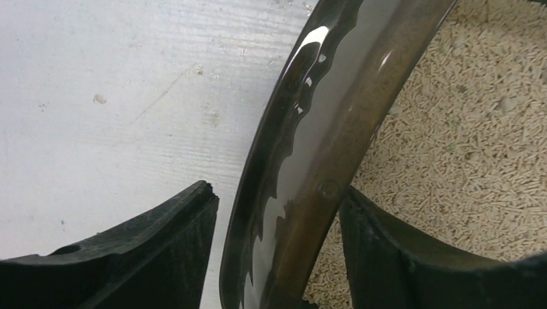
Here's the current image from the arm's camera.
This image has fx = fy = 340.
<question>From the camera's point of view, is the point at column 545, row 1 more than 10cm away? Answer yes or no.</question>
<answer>yes</answer>
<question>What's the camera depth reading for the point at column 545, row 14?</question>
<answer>approximately 18.0cm</answer>
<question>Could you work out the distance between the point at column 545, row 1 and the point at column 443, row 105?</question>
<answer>approximately 7.5cm</answer>
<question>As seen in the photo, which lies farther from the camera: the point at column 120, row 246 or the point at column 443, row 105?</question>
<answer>the point at column 443, row 105</answer>
